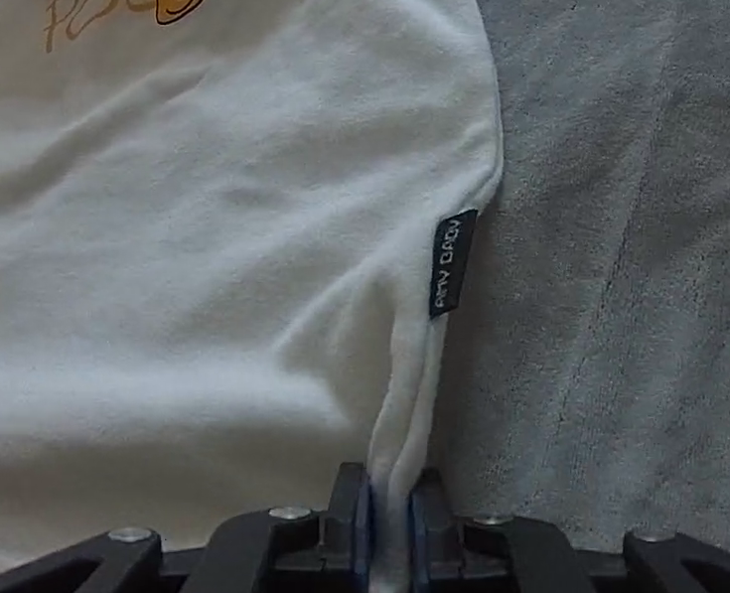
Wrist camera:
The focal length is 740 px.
The depth of the T-shirt at 141,199 is 24 centimetres.
Comparing the point at 76,322 and the small dark label at 449,263, the smaller distance from the camera belongs to the small dark label at 449,263.
Looking at the point at 273,340 and the point at 717,565, the one further back is the point at 273,340.
In camera coordinates, the point at 330,347 has a depth of 16 centimetres.
The scene depth at the point at 477,31 is 22 centimetres.
The depth of the point at 125,291 is 20 centimetres.
